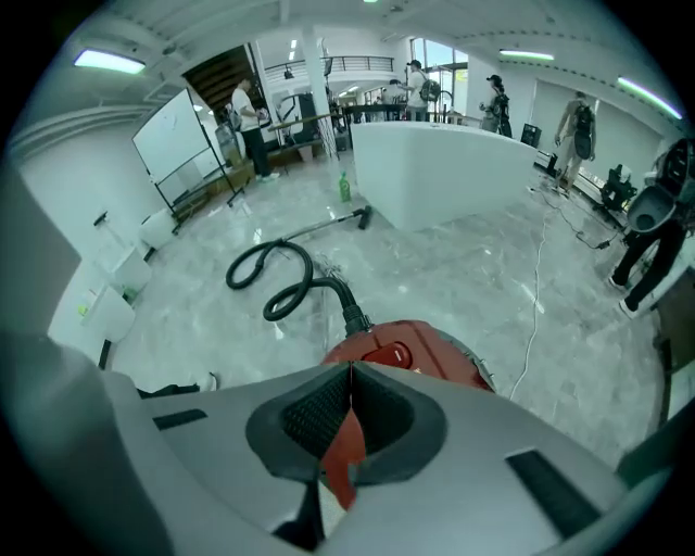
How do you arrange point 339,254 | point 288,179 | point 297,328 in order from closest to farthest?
point 297,328
point 339,254
point 288,179

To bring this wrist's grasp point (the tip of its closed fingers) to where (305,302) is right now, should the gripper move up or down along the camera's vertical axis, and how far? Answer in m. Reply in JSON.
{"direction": "down", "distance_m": 0.048}

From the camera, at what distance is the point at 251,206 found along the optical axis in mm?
1679

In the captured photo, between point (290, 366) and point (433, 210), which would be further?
point (433, 210)

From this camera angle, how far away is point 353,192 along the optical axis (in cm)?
146.2

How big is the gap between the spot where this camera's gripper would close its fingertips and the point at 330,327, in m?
0.593

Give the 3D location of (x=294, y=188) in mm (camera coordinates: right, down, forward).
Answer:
(-679, -1143, 1807)

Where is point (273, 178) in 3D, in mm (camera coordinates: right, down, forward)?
(-1287, -1720, 2343)

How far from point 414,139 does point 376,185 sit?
48.9cm

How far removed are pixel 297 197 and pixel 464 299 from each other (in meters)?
1.750

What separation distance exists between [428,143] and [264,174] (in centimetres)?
291.9

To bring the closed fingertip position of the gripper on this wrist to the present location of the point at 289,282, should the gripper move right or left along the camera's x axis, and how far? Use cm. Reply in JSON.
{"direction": "left", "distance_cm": 32.2}

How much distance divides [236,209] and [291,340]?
2.000m

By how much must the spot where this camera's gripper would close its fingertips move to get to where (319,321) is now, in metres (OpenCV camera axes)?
(-0.125, 0.124, 0.593)

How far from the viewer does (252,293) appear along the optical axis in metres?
0.848

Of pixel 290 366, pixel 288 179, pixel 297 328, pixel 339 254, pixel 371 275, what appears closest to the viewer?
pixel 290 366

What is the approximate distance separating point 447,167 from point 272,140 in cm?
415.4

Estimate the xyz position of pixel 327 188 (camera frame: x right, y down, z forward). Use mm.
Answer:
(-246, -1009, 1635)

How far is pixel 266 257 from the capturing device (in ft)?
3.324

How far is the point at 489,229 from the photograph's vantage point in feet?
3.002

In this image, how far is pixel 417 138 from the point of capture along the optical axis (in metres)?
0.558

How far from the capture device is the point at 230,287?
2.860ft

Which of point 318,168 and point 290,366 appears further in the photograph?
point 318,168

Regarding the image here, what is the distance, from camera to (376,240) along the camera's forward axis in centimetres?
96.9

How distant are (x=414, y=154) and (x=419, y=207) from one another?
0.307m

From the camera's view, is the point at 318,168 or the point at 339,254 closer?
the point at 339,254

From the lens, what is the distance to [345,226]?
110.9cm
